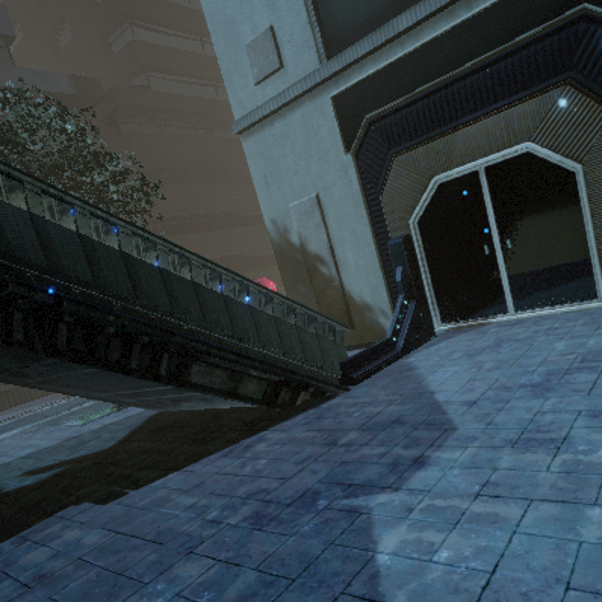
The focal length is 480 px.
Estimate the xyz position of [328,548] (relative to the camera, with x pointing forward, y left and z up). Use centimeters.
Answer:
(339, -21, -184)

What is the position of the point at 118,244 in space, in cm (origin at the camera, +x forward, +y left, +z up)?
(611, 213, 63)

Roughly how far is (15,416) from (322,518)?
18.0 metres

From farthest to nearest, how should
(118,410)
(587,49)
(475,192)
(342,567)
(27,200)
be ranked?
(118,410)
(475,192)
(587,49)
(27,200)
(342,567)

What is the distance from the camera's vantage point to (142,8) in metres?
33.3

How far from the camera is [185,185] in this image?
3163 cm

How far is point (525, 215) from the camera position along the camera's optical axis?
9.18 meters

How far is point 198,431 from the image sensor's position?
803 centimetres

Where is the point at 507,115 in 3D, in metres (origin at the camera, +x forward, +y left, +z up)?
(9.01, -3.84, 3.35)

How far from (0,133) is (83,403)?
8.75 m

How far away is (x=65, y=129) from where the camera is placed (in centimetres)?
1225

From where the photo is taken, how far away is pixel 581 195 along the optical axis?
27.7 ft

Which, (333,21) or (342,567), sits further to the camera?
(333,21)

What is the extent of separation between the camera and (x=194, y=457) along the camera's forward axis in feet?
21.9

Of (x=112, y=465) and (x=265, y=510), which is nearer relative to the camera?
(x=265, y=510)

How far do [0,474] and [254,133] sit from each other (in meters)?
9.51

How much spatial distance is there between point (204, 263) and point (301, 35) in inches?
290

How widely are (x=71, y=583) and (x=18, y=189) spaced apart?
153 inches

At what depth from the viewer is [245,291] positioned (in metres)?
7.33

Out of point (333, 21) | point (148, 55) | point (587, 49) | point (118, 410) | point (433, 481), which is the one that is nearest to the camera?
point (433, 481)

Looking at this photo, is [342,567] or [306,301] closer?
[342,567]

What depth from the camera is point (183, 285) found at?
6.67 m

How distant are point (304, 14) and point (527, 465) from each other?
11.0 meters
